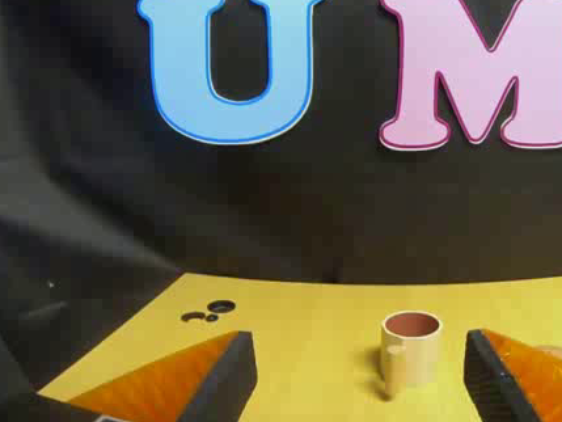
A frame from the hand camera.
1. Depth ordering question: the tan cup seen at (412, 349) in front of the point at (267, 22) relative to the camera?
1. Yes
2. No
1
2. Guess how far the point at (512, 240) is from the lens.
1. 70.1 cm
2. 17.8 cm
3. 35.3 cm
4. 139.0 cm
1
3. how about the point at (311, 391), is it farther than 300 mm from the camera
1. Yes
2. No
1
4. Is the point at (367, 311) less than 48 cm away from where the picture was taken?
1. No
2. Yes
1
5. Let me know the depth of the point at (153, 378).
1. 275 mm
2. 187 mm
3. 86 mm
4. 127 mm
4
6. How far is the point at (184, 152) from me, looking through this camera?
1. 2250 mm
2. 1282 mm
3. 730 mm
3
